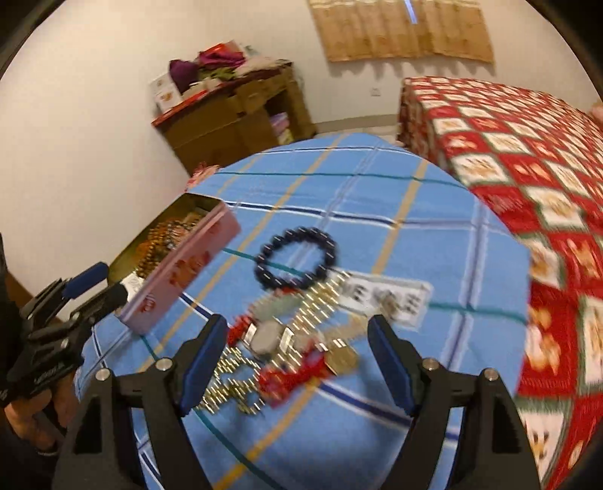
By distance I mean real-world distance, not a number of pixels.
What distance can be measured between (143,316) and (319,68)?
2229 millimetres

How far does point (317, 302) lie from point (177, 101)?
4.853ft

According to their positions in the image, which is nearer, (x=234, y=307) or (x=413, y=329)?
(x=413, y=329)

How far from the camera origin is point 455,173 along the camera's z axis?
27.5cm

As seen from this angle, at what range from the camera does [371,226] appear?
0.215 metres

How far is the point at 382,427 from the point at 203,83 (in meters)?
1.566

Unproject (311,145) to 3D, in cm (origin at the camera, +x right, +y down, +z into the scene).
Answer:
(3.2, -20.4, 38.7)

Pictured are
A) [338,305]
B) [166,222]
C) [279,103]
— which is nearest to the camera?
[338,305]

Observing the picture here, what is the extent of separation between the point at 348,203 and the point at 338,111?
212.7 centimetres

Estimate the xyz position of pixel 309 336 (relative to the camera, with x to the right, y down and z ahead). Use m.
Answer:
(0.011, 0.058, 0.161)

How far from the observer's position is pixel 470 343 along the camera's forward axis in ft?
0.343

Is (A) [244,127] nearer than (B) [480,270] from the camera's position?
No

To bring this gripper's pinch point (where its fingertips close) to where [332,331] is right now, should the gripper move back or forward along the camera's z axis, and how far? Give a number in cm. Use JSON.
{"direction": "forward", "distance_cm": 3.4}

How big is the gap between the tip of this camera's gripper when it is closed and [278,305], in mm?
64

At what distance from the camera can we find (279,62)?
1.411m

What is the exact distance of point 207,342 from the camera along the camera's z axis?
0.299 feet

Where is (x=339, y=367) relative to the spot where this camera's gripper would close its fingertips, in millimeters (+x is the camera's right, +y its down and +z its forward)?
(29, 37, 11)

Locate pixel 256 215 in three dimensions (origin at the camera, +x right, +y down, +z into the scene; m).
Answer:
(-0.052, -0.056, 0.306)

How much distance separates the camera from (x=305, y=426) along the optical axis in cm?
11.9

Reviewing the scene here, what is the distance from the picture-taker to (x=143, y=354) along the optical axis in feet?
0.684

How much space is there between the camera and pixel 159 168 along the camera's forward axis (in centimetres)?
121.4

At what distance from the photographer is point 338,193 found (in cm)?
26.8

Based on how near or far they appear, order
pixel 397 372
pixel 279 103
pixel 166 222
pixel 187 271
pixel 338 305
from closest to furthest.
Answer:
pixel 397 372 → pixel 338 305 → pixel 187 271 → pixel 166 222 → pixel 279 103

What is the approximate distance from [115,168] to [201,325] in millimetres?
1276

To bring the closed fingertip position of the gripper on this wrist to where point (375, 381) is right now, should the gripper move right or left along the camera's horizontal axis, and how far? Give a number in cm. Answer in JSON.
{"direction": "right", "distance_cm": 5.1}

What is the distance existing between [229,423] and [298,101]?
2.145 meters

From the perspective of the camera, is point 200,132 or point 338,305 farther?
point 200,132
